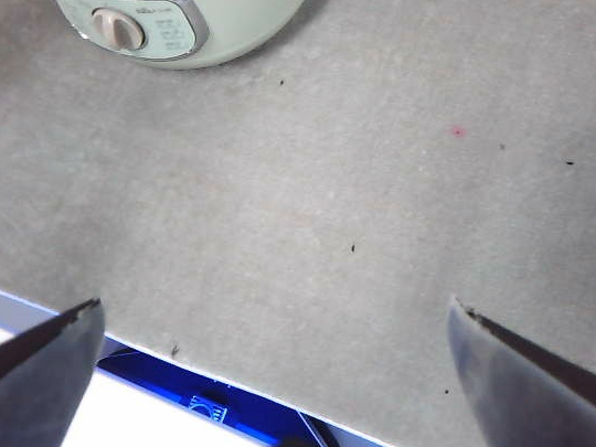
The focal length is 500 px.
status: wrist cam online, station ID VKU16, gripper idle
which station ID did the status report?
The station ID is VKU16.
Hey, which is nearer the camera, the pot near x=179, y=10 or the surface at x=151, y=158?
pot near x=179, y=10
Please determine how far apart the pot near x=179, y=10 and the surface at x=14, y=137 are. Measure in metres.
0.215
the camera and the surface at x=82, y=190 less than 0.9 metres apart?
Yep
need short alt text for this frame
Gripper over speckled grey surface, pale green appliance nearby
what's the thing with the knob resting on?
It's resting on a plain grey surface.
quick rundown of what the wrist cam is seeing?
Mostly a grey surface with a few small dark specks and a reddish dot. A pale green rounded appliance with a control knob is partly in view at the top left, and there's a bright white and blue area along the bottom left. The gripper's two fingers show at the lower left and right edges, with nothing between them but the surface.
